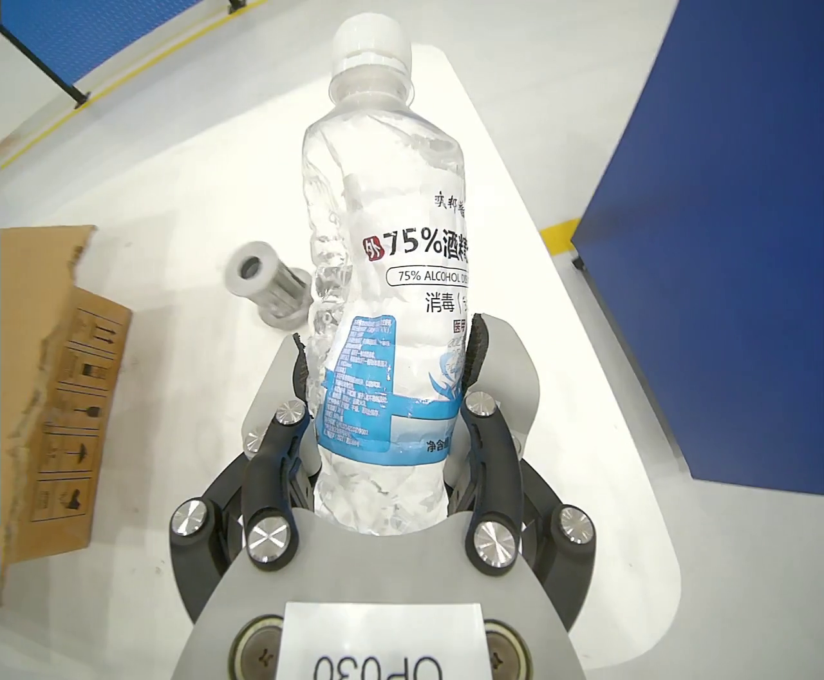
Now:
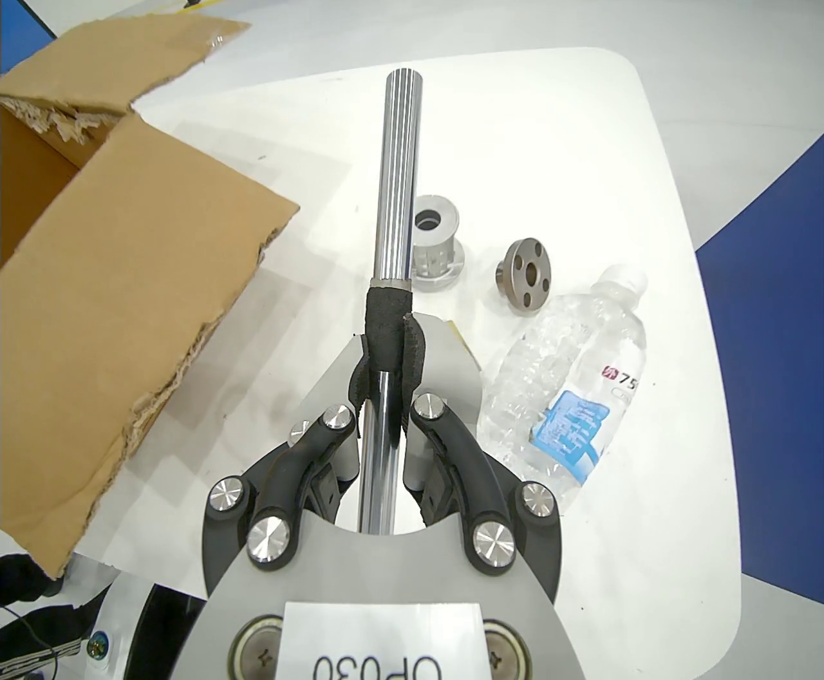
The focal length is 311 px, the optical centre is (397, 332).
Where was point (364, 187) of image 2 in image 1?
[221, 245]
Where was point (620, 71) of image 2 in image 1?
[435, 58]
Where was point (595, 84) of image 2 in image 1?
[414, 79]
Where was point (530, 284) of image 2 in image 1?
hidden
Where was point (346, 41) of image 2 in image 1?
[233, 98]
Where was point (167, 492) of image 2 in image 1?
[103, 599]
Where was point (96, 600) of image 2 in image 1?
out of view
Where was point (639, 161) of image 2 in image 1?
[466, 139]
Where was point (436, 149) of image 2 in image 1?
[281, 188]
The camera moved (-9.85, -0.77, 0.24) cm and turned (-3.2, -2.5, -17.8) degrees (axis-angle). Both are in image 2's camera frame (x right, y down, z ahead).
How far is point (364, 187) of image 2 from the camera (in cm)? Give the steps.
In image 1: (221, 245)
Lens distortion: small
Corrected for the turn = (221, 245) rotated by (3.2, 2.5, 17.8) degrees = (272, 180)
Shift in x = 272 - 364 = -92 px
Pixels from centre = 272 - 397 = -125 px
Depth = (focal length * move right - pixels from centre * move ahead) / shift = (311 * (-9.85) - (-125) * 0.24) / (-92) = (-3063.35 - (-30)) / (-92) = -3033.35 / (-92) = 33.0 cm
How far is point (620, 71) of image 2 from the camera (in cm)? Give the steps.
In image 1: (435, 58)
Lens distortion: too large to triangulate
Depth by eye ~ 32.0 cm
